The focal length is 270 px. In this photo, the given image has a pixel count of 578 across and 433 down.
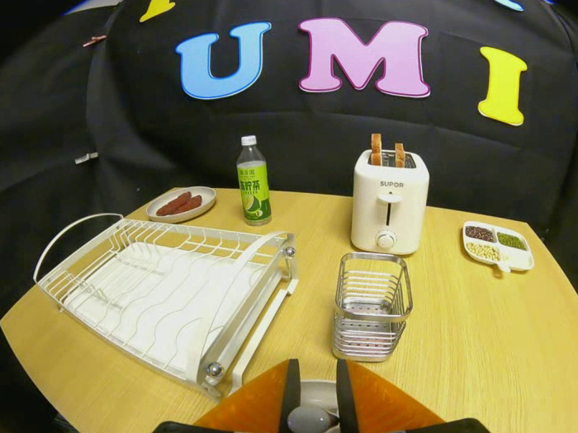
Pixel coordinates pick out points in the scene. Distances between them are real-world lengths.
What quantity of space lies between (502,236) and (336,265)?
0.374m

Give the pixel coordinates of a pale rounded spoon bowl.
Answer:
[311,421]

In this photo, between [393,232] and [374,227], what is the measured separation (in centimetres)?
3.3

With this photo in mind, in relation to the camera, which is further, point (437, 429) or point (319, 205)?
point (319, 205)

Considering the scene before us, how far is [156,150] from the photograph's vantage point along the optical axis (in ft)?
2.892

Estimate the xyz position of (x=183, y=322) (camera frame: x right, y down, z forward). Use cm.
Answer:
(-14.5, 15.4, 31.6)

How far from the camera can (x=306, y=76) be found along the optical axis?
2.118 feet

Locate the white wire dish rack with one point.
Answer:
(166, 301)

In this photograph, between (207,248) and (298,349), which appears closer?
(298,349)

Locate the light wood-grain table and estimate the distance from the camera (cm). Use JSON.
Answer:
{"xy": [488, 345], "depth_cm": 23.0}

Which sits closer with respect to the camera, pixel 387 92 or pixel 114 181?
pixel 387 92

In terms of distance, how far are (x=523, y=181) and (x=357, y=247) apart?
650mm

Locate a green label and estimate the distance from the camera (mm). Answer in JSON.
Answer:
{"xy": [253, 181], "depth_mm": 527}

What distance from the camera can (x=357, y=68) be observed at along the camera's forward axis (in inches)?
23.66

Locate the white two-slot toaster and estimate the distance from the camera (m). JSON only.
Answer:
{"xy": [390, 201], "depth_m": 0.374}

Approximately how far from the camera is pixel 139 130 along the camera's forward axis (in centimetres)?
85.6

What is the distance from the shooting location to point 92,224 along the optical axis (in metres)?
0.897

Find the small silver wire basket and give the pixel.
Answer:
(371, 306)

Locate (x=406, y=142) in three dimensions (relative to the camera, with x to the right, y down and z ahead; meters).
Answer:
(0.310, -0.245, 0.668)

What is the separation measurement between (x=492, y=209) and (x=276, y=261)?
735 mm

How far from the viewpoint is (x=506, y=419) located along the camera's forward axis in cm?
12.4

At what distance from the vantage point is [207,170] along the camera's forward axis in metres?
0.862

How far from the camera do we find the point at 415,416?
64 millimetres
